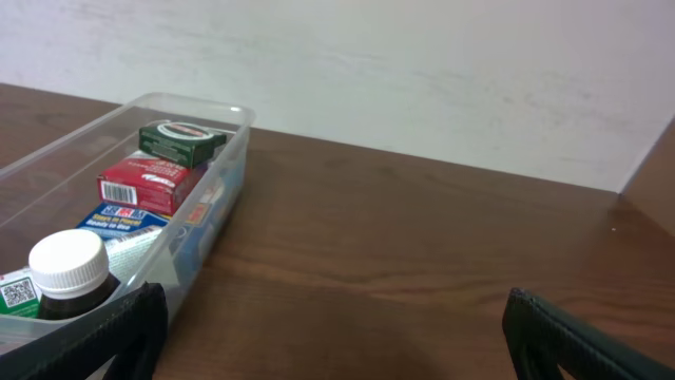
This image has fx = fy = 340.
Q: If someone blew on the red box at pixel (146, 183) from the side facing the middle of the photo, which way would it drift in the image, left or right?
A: Left.
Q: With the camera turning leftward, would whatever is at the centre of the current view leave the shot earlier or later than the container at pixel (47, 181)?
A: Earlier.
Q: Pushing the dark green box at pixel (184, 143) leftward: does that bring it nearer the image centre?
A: No.
